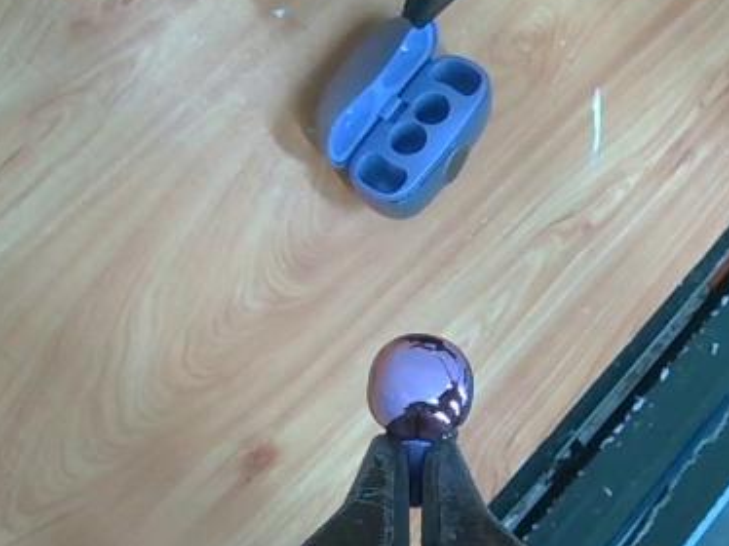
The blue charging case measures 61 mm across.
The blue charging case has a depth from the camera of 299 mm.
